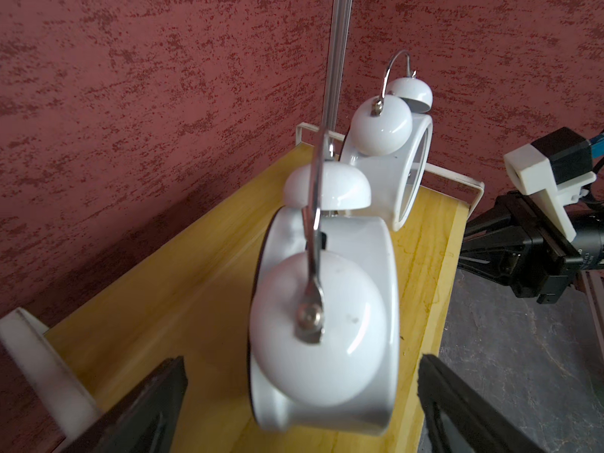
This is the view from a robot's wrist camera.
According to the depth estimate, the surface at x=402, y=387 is 5.5 inches from the camera.
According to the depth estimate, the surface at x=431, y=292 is 7.2 inches from the camera.
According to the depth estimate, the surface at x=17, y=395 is 11.9 inches from the camera.
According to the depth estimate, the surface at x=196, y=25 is 12.6 inches from the camera.
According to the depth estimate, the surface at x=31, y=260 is 10.3 inches from the camera.
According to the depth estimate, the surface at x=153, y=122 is 12.6 inches from the camera.
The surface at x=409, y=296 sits 7.0 inches from the camera.
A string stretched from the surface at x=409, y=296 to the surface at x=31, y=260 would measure 14.5 inches.
